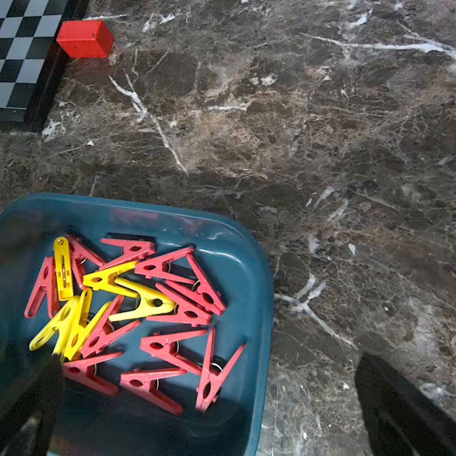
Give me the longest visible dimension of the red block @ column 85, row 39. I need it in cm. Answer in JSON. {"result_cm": 6.9}
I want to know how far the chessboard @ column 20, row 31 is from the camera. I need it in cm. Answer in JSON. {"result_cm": 38.6}
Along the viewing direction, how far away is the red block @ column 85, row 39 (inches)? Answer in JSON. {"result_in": 14.0}
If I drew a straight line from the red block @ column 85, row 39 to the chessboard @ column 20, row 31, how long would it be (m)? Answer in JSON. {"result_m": 0.105}
